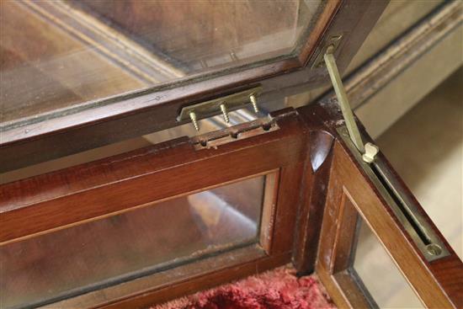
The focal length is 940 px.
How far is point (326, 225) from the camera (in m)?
0.865
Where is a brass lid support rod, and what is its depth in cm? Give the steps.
Pixel: (343, 99)
Edge pixels: (327, 48), (362, 153)
Span in the image = √((362 − 327)² + (153 − 48)²) = 111 px
Physical span ≈ 9.0 cm
Depth = focal length × physical span ÷ span in the image = 940 × 9.0 ÷ 111 = 76.2 cm
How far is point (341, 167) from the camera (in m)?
0.798
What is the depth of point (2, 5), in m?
0.750
